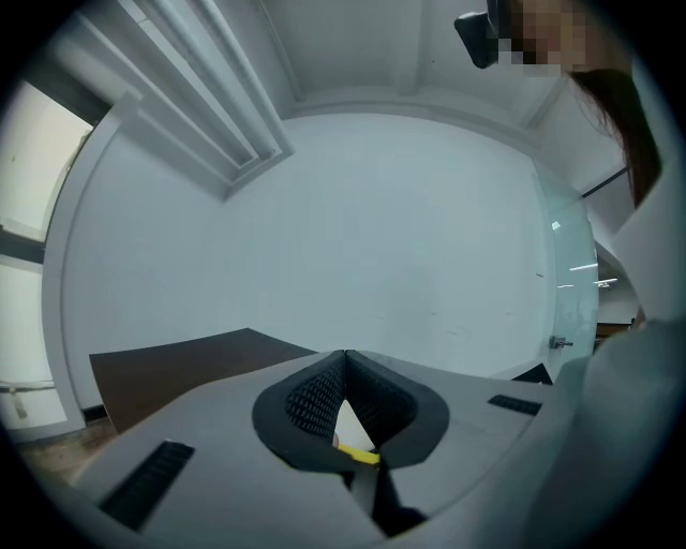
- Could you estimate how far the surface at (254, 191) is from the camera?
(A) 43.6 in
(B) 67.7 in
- (A)
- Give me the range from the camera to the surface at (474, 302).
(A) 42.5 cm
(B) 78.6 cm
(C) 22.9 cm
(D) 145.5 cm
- (B)
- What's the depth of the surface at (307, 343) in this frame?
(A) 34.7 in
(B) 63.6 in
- (A)
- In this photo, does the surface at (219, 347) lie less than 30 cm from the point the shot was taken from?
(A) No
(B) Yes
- (A)
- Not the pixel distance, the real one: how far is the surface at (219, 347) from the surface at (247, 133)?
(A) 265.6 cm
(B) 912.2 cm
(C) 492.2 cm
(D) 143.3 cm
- (D)
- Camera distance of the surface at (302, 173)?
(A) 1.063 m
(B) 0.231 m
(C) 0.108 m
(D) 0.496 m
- (A)
